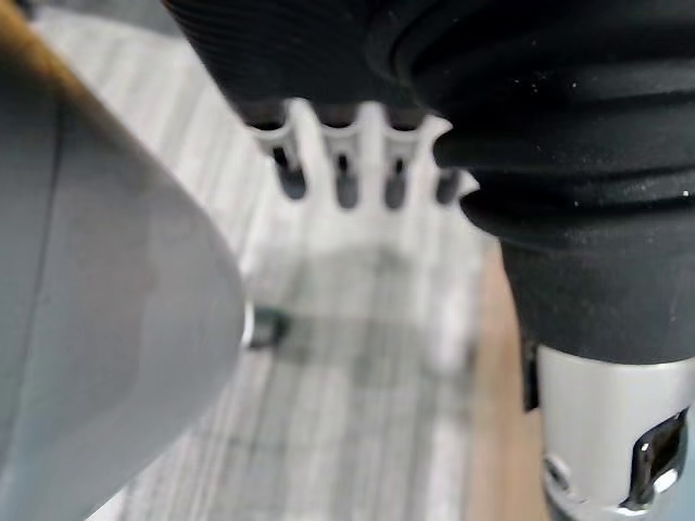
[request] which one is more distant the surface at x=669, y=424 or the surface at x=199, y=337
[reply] The surface at x=199, y=337
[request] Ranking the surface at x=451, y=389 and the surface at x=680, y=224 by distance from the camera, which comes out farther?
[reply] The surface at x=451, y=389
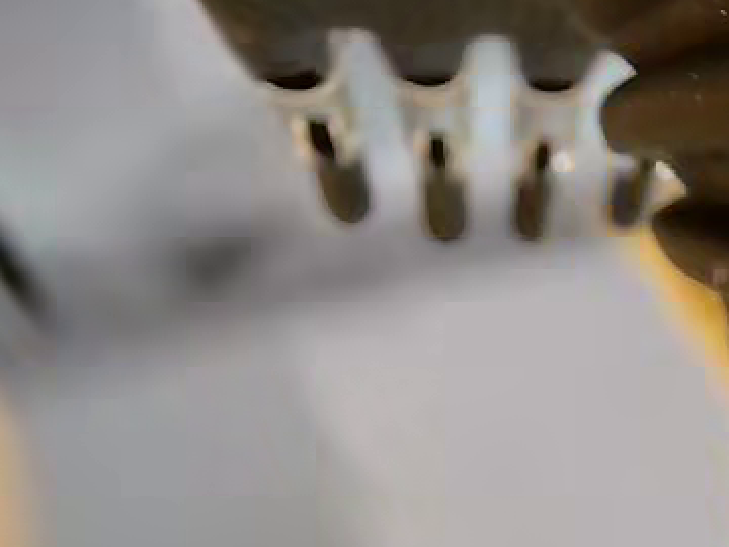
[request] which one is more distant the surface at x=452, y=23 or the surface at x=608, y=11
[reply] The surface at x=452, y=23
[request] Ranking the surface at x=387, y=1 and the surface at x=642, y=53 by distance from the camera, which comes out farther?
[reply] The surface at x=387, y=1
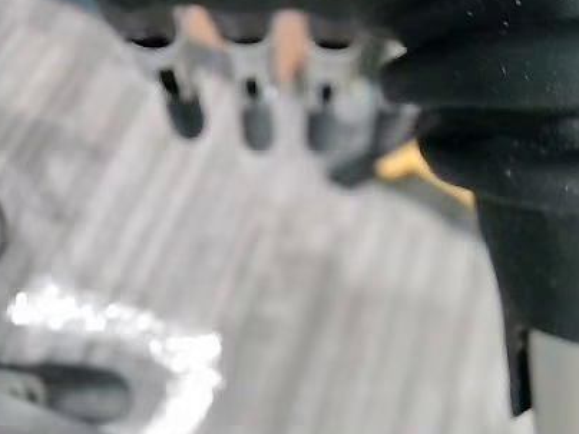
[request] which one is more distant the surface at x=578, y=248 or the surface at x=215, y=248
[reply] The surface at x=215, y=248
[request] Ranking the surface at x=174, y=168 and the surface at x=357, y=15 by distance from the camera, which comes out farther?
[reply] The surface at x=174, y=168
